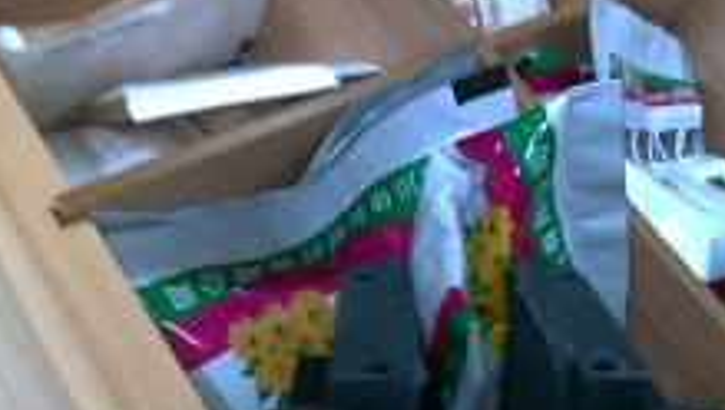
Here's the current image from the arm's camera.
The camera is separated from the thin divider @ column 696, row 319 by 4.0 in.
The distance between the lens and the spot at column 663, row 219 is 4.7 in.
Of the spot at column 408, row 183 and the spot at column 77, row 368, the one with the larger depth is the spot at column 408, row 183.
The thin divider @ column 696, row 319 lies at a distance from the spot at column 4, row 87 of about 4.1 in.
